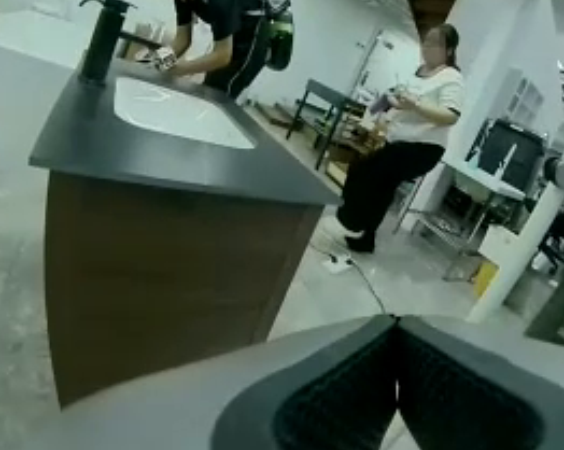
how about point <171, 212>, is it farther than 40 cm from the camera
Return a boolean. True
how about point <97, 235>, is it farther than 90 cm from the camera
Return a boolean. False
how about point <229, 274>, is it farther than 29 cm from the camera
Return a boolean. True
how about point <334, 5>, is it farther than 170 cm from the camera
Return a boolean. True
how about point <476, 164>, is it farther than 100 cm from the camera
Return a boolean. True
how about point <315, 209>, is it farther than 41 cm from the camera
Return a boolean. True
